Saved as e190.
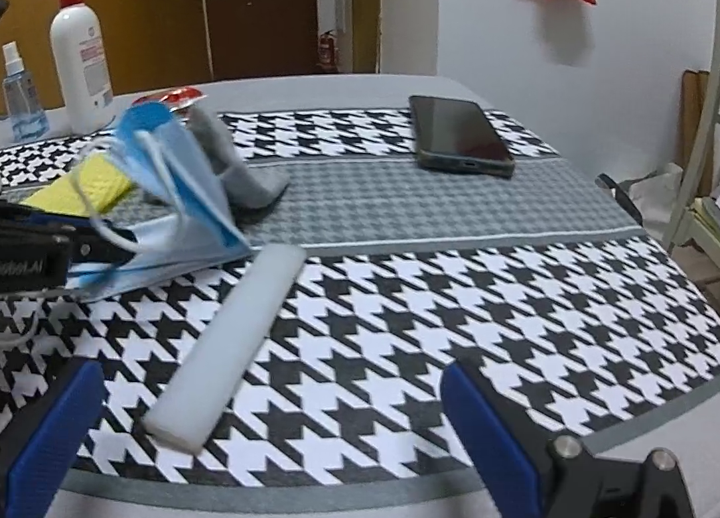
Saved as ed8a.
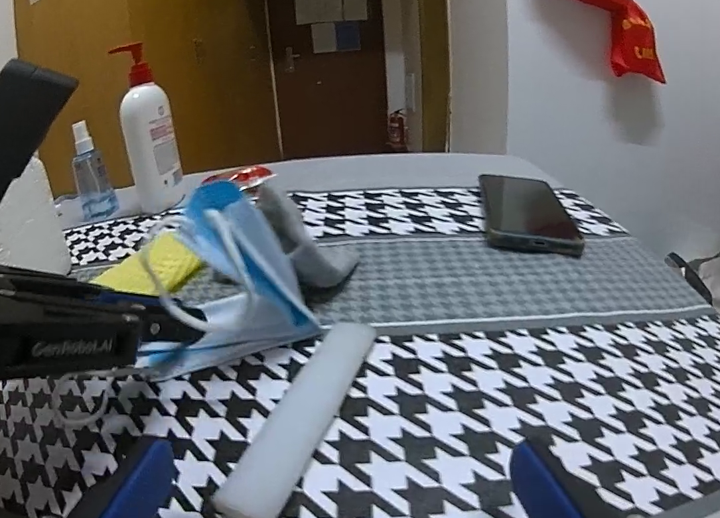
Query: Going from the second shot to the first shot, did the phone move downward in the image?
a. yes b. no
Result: b.
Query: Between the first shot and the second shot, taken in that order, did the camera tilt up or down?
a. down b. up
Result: b.
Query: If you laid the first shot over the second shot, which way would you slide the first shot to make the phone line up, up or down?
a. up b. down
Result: b.
